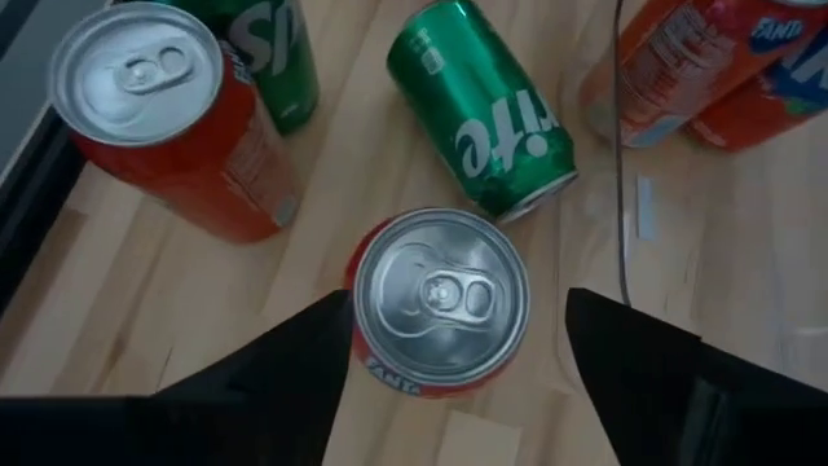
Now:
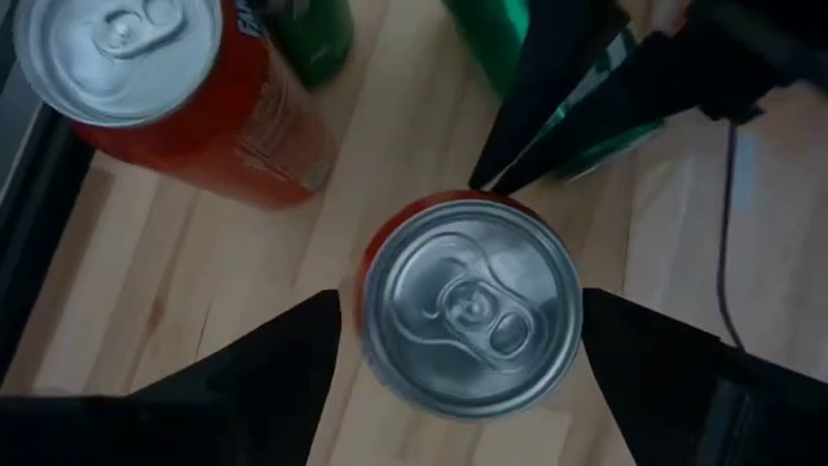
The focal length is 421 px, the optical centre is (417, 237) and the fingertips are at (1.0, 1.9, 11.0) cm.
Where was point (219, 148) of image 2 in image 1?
[207, 170]
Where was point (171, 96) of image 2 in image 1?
[173, 125]
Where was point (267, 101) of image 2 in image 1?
[252, 134]
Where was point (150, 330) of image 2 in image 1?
[111, 365]
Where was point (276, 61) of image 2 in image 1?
[260, 105]
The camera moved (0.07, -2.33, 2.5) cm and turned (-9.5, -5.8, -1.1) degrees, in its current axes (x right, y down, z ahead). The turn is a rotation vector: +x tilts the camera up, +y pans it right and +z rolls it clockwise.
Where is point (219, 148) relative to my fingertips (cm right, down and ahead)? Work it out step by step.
Same point in image 1: (207, 170)
Lens distortion: small
With the camera's turn undone = (207, 170) rotated by (9.5, 5.8, 1.1) degrees = (253, 97)
Parallax in y = 97 - 148 = -51 px
Pixels from centre = 97 - 237 = -140 px
Depth = (focal length * move down - pixels from centre * move ahead) / parallax = (421 * (-2.33) - (-140) * 2.5) / (-51) = (-980.93 - (-350)) / (-51) = -630.93 / (-51) = 12.4 cm
Right of the camera = (x - centre x) * depth / focal length = (219 - 417) * 12.4 / 421 = -5.8 cm
Down from the camera = (y - centre y) * depth / focal length = (148 - 237) * 12.4 / 421 = -2.6 cm
From the fingertips = (right, down, depth) - fingertips = (-5.8, -2.6, 12.4) - (1.0, 1.9, 11.0) = (-6.8, -4.5, 1.4) cm
Between the fingers? no
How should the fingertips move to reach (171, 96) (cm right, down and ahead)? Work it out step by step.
Same point in image 1: (173, 125)
Lens distortion: small
With the camera's turn undone = (173, 125) rotated by (9.5, 5.8, 1.1) degrees = (217, 50)
Parallax in x = 217 - 171 = 46 px
Pixels from centre = 217 - 417 = -200 px
Depth = (focal length * move right - pixels from centre * move ahead) / parallax = (421 * 0.07 - (-200) * 2.5) / 46 = (29.47 - (-500)) / 46 = 529.47 / 46 = 11.5 cm
Right of the camera = (x - centre x) * depth / focal length = (171 - 417) * 11.5 / 421 = -6.7 cm
Down from the camera = (y - centre y) * depth / focal length = (96 - 237) * 11.5 / 421 = -3.9 cm
From the fingertips = (right, down, depth) - fingertips = (-6.7, -3.9, 11.5) - (1.0, 1.9, 11.0) = (-7.7, -5.8, 0.5) cm
Between the fingers? no
